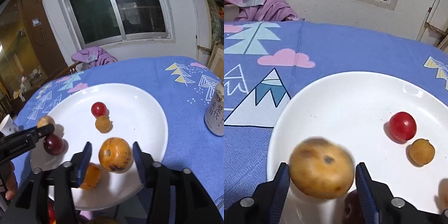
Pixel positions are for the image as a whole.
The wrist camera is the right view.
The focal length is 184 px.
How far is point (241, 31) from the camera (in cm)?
30.5
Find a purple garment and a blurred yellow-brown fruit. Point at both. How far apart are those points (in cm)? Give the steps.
Purple garment: pixel (256, 0), depth ≈ 67.4 cm
Blurred yellow-brown fruit: pixel (322, 172), depth ≈ 10.4 cm
Difference across the image ≈ 66.5 cm
Depth difference = 67.4 − 10.4 = 57.0 cm
Total distance = √(difference across the image² + depth difference²) = √(66.5² + 57.0²) = 87.6 cm
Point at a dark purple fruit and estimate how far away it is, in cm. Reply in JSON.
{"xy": [353, 215], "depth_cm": 10.9}
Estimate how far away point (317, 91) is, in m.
0.19
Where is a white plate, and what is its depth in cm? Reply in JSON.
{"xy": [355, 93], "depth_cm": 21.4}
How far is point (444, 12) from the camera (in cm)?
97.3
